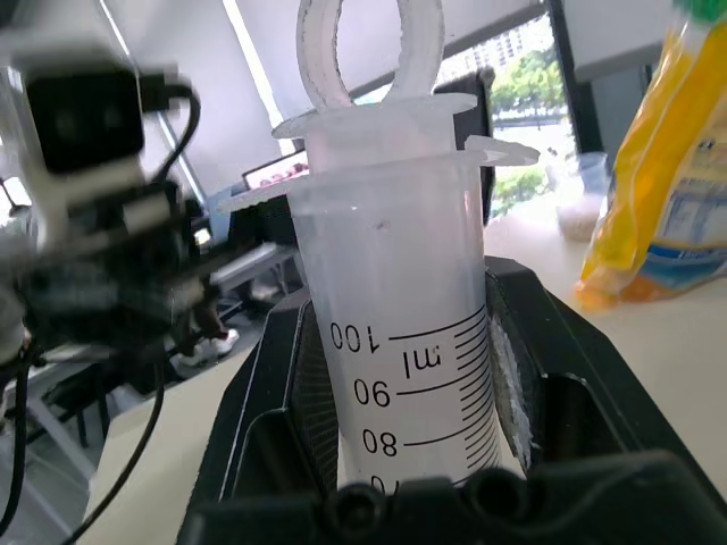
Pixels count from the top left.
Which is more close to camera, the spot at (446, 312) or the spot at (107, 160)?
spot at (446, 312)
I want to know how far the spot at (32, 114) is from the camera. In cm, please. Just the number.
14.8
How far would I have to move to get from the spot at (297, 128) to the spot at (446, 312) in a straight line? In cm, please. Just the number.
4.0
What distance separates the spot at (297, 128) from the camera? In cm, please. Just the number.
7.4
How far apart, point to point, are the spot at (285, 362) and the spot at (483, 438)? In cm, please. Just the number.
4.2
